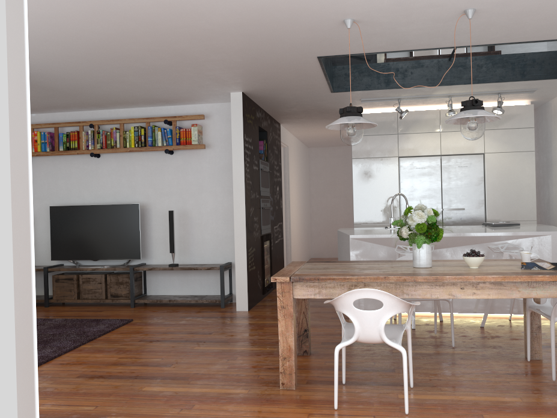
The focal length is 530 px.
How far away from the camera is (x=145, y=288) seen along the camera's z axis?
6.91 meters

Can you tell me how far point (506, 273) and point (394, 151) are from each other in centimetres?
421

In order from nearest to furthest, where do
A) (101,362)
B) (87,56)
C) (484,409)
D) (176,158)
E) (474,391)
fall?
(484,409)
(474,391)
(101,362)
(87,56)
(176,158)

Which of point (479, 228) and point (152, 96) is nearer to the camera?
point (479, 228)

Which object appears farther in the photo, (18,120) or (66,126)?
(66,126)

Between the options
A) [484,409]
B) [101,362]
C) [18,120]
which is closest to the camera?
[18,120]

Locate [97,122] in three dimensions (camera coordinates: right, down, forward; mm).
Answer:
(-2314, -1096, 6846)

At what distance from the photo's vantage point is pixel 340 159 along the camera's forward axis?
39.3 feet

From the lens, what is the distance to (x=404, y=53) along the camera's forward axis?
18.8ft

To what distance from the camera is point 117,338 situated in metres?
4.98

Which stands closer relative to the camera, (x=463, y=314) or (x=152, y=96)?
(x=463, y=314)

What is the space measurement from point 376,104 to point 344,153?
493 cm

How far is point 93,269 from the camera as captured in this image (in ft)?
21.9

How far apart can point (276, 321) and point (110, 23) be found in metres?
3.24

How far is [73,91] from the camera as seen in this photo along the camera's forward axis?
5.89 m

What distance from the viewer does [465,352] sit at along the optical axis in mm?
4154

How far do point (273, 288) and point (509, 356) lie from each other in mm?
4024

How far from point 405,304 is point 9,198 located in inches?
84.6

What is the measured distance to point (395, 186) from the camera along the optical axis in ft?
23.9

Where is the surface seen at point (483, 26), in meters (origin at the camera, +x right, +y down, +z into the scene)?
(1.56, -1.38, 4.01)

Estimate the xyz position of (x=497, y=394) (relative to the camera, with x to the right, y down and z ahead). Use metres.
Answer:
(1.34, 1.13, 3.23)

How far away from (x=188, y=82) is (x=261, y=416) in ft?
12.1

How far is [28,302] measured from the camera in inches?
68.6
